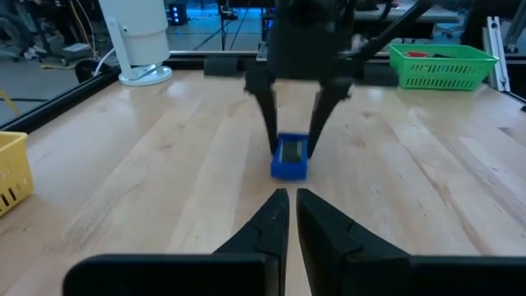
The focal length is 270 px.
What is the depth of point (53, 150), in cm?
31.8
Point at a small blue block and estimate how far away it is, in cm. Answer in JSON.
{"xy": [289, 171], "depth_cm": 25.5}
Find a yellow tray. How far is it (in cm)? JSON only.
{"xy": [15, 171], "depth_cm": 23.0}
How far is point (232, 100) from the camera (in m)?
0.440
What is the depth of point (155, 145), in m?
0.326
